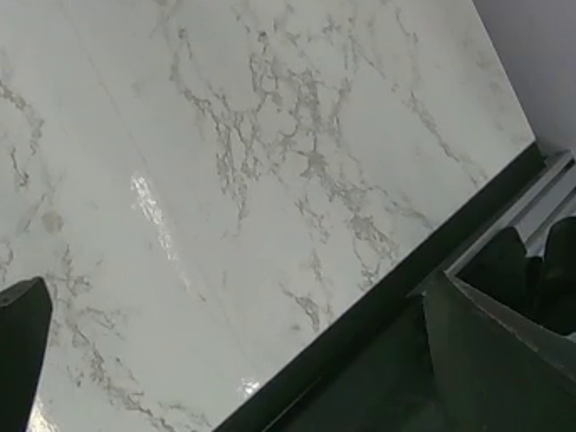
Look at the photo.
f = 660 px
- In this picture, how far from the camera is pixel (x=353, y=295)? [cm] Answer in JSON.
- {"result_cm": 54.3}
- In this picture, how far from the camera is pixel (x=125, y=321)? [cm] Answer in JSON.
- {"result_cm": 40.5}
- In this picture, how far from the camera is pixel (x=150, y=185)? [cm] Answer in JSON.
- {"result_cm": 43.7}
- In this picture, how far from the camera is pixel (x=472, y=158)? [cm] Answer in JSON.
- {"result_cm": 70.6}
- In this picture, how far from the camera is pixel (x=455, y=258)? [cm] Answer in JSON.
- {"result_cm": 64.9}
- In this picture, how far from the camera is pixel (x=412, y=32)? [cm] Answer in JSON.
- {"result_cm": 68.3}
